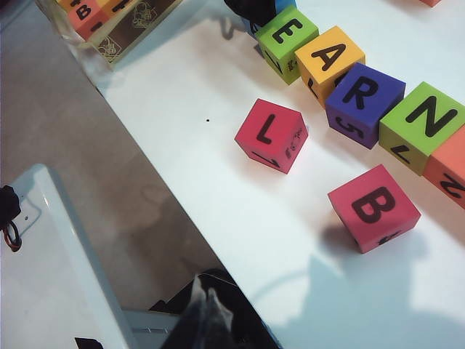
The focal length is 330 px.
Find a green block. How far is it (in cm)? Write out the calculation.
Location: (286, 36)
Endpoints: (267, 63), (312, 21)
Size in pixels = sqrt((312 - 267)**2 + (63 - 21)**2) = 62 px
Actual size ~ 6.7 cm
Depth = focal length * actual size / size in pixels = 330 * 6.7 / 62 = 35.7 cm
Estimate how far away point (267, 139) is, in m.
0.32
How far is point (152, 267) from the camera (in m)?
1.25
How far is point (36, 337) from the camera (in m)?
0.43
